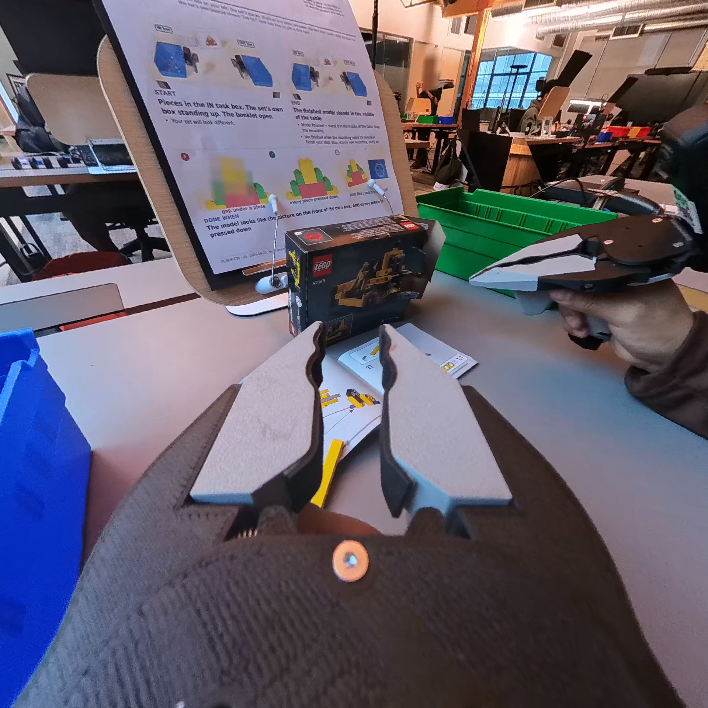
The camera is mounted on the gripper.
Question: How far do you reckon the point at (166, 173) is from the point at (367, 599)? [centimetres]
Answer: about 33.3 centimetres

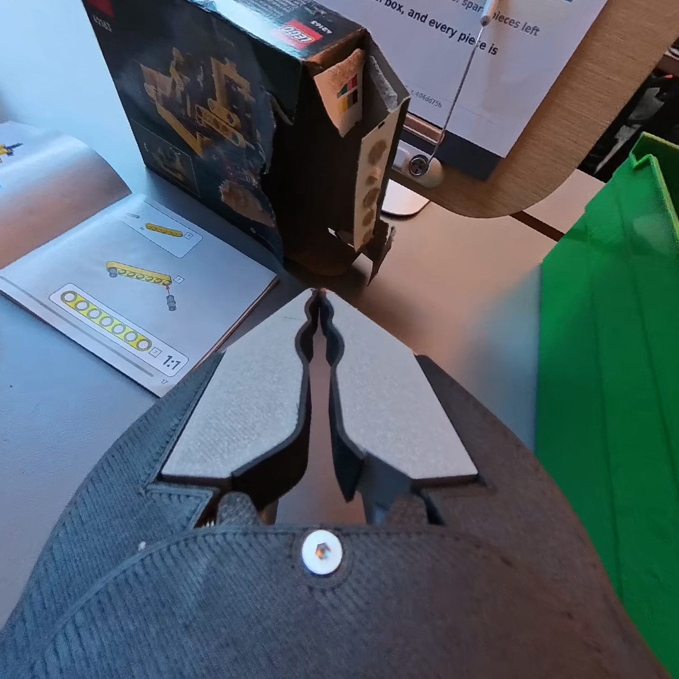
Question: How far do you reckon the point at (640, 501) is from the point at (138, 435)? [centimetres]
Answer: about 16.3 centimetres

